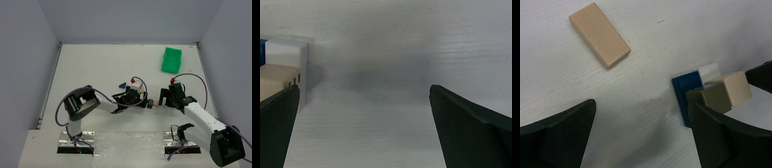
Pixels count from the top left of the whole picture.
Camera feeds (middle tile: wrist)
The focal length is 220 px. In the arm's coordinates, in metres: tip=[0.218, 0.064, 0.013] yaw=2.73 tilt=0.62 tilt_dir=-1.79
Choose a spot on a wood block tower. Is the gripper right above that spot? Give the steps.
Wood block tower: at (271, 81)
Going straight down, the gripper lands at: (371, 72)
Gap right in the image: about -0.062 m
Gap up in the image: about 0.005 m, after correcting for the viewing angle (in raw pixels, the point is below the landing spot)
Image right, in the arm's axes = (cos(yaw), sin(yaw)) = (cos(2.73), sin(2.73)) = (-0.916, 0.400)
Image up, in the arm's axes = (-sin(yaw), cos(yaw)) = (-0.400, -0.916)
Move = gap right * image right + gap up * image up = -0.062 * (-0.916, 0.400) + 0.005 * (-0.400, -0.916) = (0.055, -0.029) m
New position = tip + move = (0.218, 0.064) + (0.055, -0.029) = (0.273, 0.035) m
Length of the move = sqrt(0.055^2 + (-0.029)^2) = 0.062 m
Lined up (within 0.02 m)? 0.062 >= 0.02, so no
